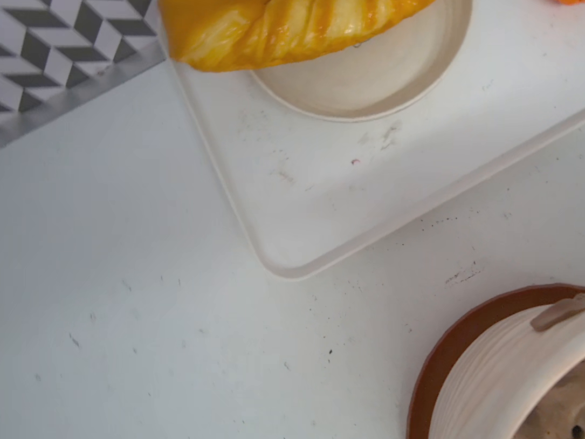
deeper object, the white rectangular tray at [448, 176] vs the surface at [16, 138]	The surface at [16, 138]
deeper object, the surface at [489, 231] vs the surface at [60, 403]	The surface at [60, 403]
deeper object, the surface at [369, 21] vs the surface at [120, 352]	The surface at [120, 352]
deeper object, the surface at [445, 226] vs the surface at [191, 308]	The surface at [191, 308]
distance between the white rectangular tray at [448, 176] and the surface at [369, 21]	11.5 centimeters
